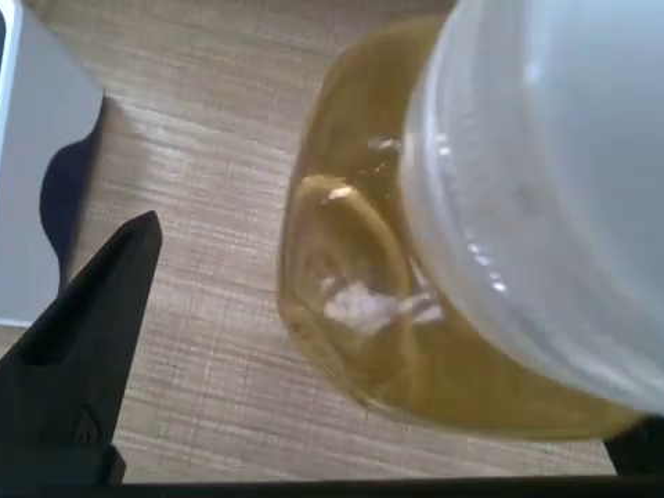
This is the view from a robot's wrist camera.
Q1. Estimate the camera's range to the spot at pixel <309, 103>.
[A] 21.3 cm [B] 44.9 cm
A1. [A] 21.3 cm

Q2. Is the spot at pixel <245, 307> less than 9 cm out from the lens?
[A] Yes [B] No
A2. [B] No

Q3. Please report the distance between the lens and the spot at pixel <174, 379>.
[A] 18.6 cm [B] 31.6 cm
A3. [A] 18.6 cm

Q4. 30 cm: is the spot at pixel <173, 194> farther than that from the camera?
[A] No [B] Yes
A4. [A] No

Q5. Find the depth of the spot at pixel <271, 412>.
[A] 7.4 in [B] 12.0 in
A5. [A] 7.4 in

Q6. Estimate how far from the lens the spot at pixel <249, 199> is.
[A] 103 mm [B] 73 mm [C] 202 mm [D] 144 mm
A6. [C] 202 mm

